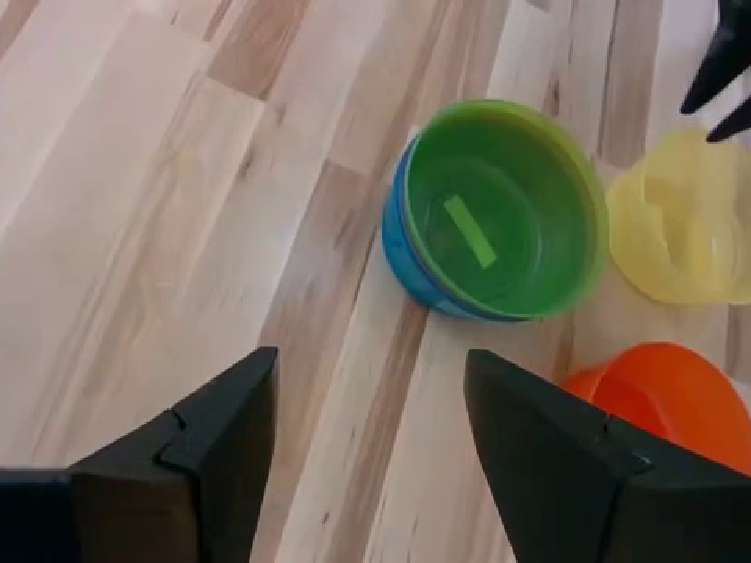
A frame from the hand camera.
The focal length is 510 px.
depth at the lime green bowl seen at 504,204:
12.2 inches.
